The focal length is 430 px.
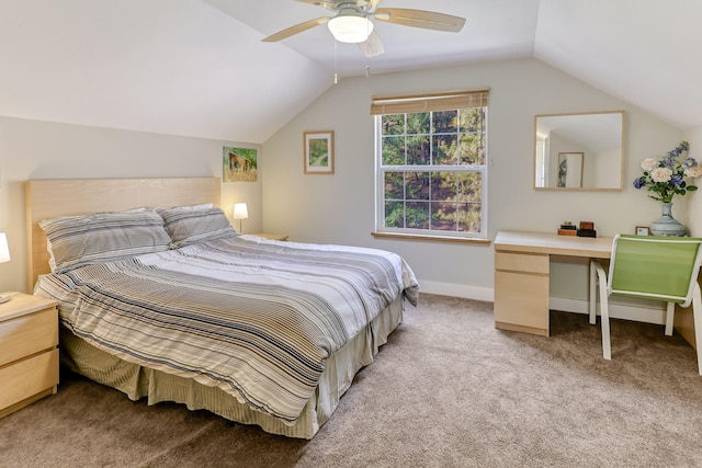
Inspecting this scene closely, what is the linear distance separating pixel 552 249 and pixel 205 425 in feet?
8.38

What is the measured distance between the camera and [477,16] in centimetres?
283

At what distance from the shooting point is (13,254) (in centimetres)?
282

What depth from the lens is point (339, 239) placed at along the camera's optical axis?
15.7 feet

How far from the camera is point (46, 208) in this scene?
2.89 meters

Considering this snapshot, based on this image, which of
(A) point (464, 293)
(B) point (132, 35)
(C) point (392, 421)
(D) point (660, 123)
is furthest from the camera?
(A) point (464, 293)

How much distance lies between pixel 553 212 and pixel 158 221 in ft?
11.0

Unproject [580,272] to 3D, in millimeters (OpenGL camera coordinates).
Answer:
(2016, -337, -3746)

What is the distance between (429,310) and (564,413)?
169 cm

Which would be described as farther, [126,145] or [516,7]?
[126,145]

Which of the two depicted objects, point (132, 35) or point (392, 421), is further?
point (132, 35)

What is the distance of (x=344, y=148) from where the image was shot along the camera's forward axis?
4.62 meters

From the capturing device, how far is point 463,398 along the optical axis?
240 centimetres

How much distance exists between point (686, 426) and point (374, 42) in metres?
2.65

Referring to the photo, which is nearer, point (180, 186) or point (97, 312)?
point (97, 312)

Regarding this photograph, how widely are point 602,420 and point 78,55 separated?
3.58 m

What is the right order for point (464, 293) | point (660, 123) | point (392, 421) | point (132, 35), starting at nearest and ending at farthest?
1. point (392, 421)
2. point (132, 35)
3. point (660, 123)
4. point (464, 293)

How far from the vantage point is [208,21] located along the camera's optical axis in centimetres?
283

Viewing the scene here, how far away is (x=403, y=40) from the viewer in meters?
3.31

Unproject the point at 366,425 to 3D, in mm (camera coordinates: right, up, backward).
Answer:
(80, -968, -2154)

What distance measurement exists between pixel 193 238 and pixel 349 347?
177cm

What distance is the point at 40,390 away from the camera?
2354mm

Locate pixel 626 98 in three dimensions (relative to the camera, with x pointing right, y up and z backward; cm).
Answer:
(214, 105, -331)
